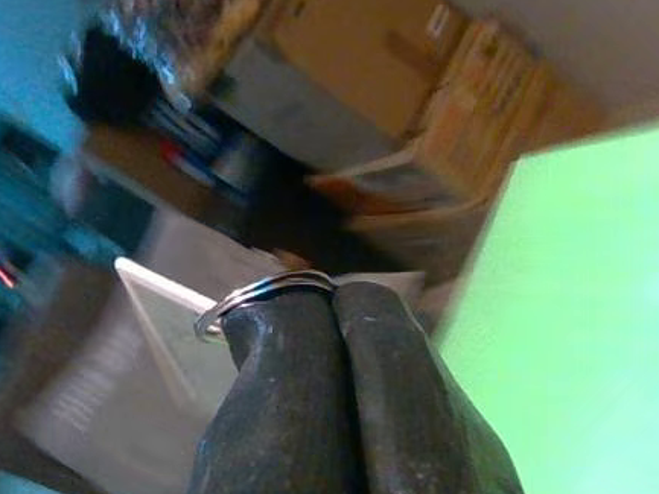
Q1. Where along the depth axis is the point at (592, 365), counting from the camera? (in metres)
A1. approx. 0.482 metres

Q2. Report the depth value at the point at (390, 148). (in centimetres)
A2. approx. 117.4 centimetres

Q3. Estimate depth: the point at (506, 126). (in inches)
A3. approx. 47.0 inches

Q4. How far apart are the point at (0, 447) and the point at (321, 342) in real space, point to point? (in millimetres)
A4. approx. 942 millimetres

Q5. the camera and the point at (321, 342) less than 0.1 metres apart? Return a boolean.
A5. true

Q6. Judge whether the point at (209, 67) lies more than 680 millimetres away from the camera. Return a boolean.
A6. true

